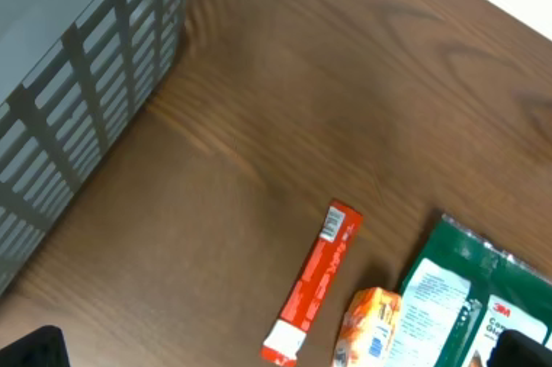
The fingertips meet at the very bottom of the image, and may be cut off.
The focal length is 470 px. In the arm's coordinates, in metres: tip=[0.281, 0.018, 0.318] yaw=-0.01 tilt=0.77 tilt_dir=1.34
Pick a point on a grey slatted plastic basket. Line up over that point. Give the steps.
Grey slatted plastic basket: at (25, 125)
Going straight down, the gripper lands at: (196, 335)
Gap right in the picture ≈ -0.096 m
Gap up in the picture ≈ 0.095 m
Picture right, in the arm's axes = (cos(yaw), sin(yaw)) = (cos(-0.01), sin(-0.01)) = (1.000, -0.010)
Picture up, in the arm's axes = (-sin(yaw), cos(yaw)) = (0.010, 1.000)
Move = gap right · picture right + gap up · picture up = -0.096 · (1.000, -0.010) + 0.095 · (0.010, 1.000) = (-0.095, 0.096) m
Goal = tip + move = (0.281, 0.018) + (-0.095, 0.096) = (0.186, 0.114) m
Length of the move = √((-0.095)² + 0.096²) = 0.135 m
Lined up before the move (within 0.02 m)? 0.135 ≥ 0.02, so no
